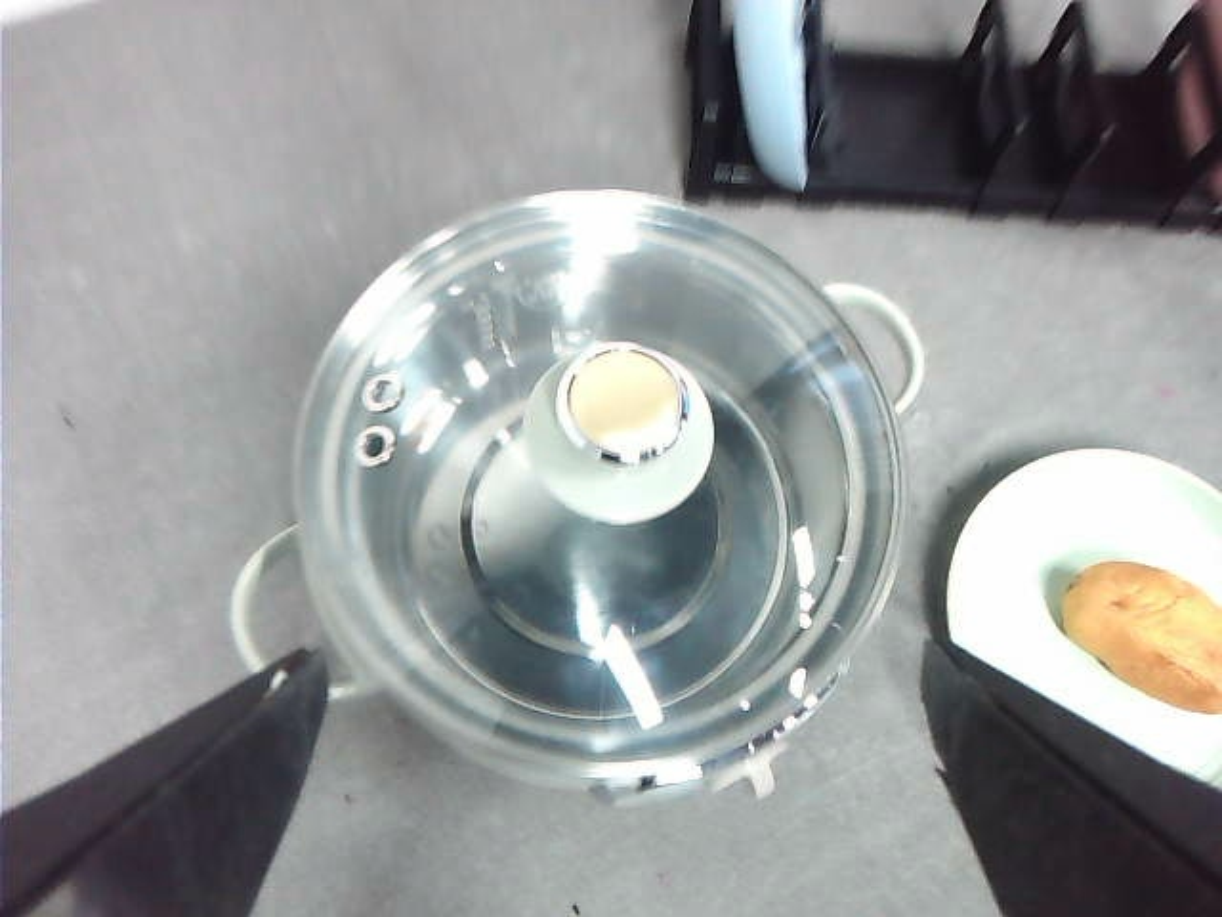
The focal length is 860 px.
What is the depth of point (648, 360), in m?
0.30
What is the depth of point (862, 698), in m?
0.47
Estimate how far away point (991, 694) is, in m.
0.11
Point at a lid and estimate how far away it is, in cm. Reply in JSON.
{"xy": [600, 457], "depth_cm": 29.4}
